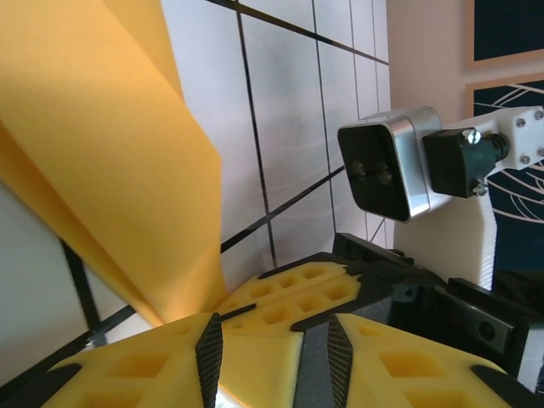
**Find the real distance, not the image one, between the spot at pixel <247, 187> and the spot at pixel <42, 172>. A rough figure will do. Don't use digits.**
ninety-five millimetres

**How far back from the lens is the spot at pixel <42, 172>? A rough figure will do. Don't use digits.**
seventy-three millimetres

**Quick one: depth of the spot at pixel <316, 16>? A rough figure will do. Don't use digits.**
two hundred thirty-five millimetres

**Estimate how far from the lens the spot at pixel <459, 41> is. A rough figure will do. Don't use digits.**
four hundred ninety-eight millimetres

**how much deeper in the frame is the spot at pixel <247, 187> than the spot at pixel <48, 306>
A rough figure will do. Don't use digits.**
seventy-eight millimetres

